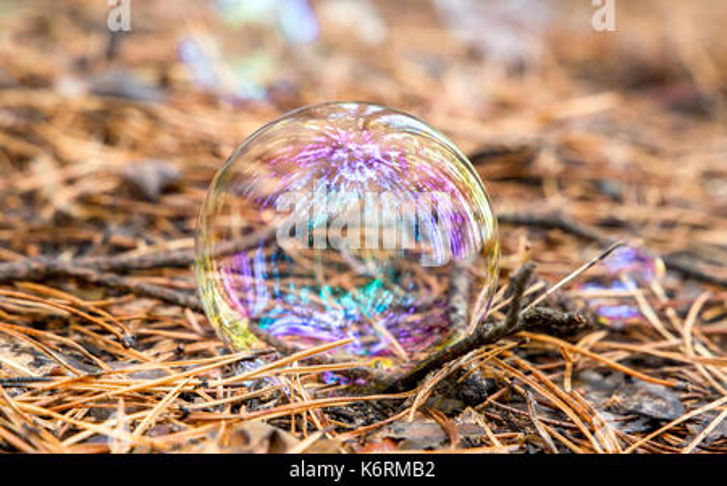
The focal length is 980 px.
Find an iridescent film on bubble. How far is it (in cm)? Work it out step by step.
Location: (348, 236)
Opposite edges: (199, 230), (496, 243)
Apparent size = sqrt((496 - 199)^2 + (243 - 230)^2) = 297 px
Actual size ≈ 7.0 cm
Depth = focal length * actual size / apparent size = 980 * 7.0 / 297 = 23.1 cm
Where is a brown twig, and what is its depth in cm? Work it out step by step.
Location: (491, 331)
Opposite edges: (386, 388), (577, 314)
Apparent size = sqrt((577 - 386)^2 + (388 - 314)^2) = 205 px
Actual size ≈ 4.2 cm
Depth = focal length * actual size / apparent size = 980 * 4.2 / 205 = 20.1 cm
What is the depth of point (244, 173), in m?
0.230
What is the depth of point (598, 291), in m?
0.276
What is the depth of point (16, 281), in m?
0.250
